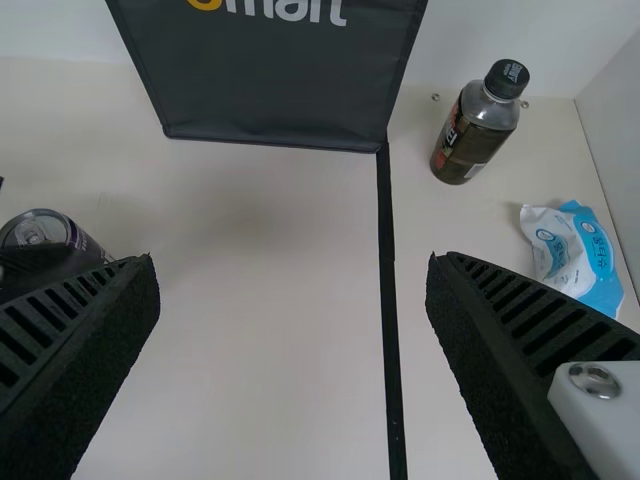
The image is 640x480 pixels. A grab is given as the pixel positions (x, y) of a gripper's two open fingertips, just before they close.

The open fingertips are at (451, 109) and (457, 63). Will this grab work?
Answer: No

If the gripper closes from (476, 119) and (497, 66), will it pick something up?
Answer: Yes

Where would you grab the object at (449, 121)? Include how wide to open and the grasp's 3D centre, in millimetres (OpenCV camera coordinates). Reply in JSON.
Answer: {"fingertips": [[463, 81], [530, 97]], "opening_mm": 73, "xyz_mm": [190, -162, 420]}

